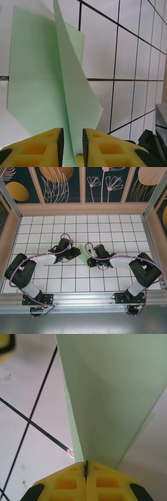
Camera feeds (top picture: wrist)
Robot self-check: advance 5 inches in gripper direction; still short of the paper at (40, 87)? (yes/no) no
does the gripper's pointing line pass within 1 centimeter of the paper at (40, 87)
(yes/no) no
